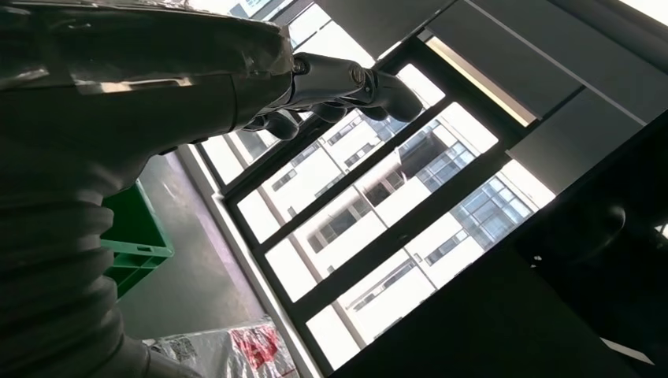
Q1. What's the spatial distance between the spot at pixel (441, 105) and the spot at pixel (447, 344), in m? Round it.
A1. 2.93 meters

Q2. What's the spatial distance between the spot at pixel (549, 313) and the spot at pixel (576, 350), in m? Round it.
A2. 0.03 meters

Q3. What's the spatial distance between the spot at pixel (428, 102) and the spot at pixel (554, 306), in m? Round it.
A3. 2.93 meters

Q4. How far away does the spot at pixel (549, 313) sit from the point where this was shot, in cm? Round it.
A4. 26 centimeters

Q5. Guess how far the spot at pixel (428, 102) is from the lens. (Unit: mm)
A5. 2984 millimeters

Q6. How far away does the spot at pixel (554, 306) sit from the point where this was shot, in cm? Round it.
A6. 26 centimeters

